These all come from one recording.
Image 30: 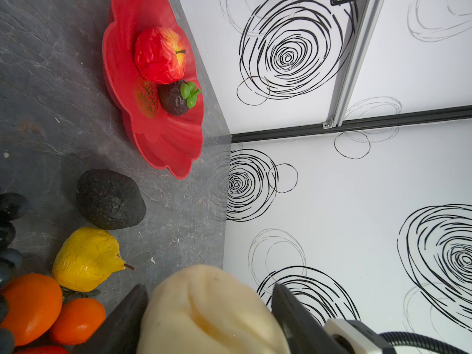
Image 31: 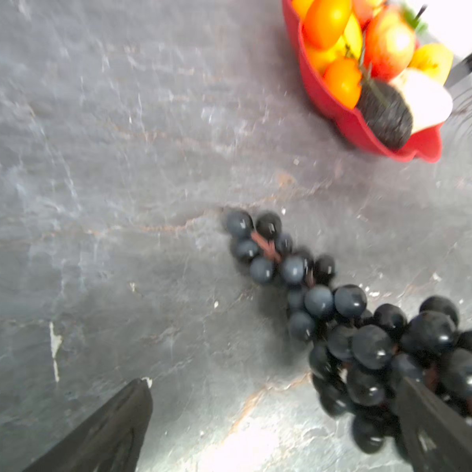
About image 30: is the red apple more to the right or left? left
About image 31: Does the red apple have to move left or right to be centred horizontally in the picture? left
